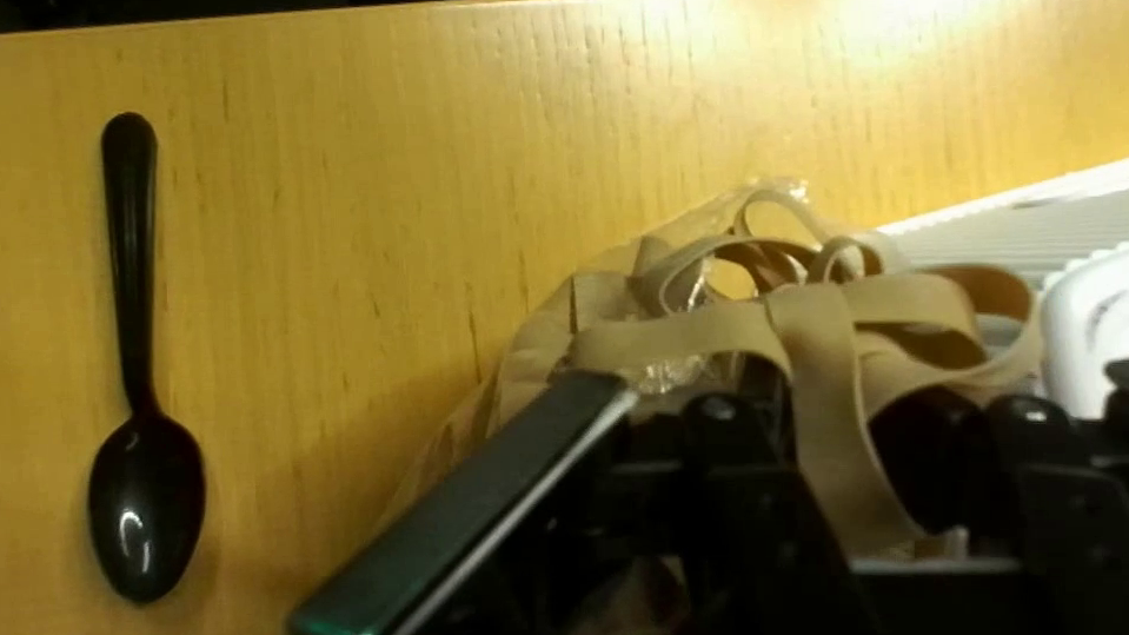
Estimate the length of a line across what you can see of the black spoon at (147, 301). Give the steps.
Physical span ≈ 16.1 cm
Edges: (147, 121), (147, 602)
Span in pixels = 602 - 121 = 481 px
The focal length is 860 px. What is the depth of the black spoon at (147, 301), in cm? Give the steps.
Depth = focal length * physical span / span in pixels = 860 * 16.1 / 481 = 28.8 cm
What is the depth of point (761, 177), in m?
0.337
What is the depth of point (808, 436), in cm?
14.2
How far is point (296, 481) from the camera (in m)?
0.304
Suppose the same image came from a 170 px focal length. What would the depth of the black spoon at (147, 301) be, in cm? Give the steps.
Depth = focal length * physical span / span in pixels = 170 * 16.1 / 481 = 5.7 cm
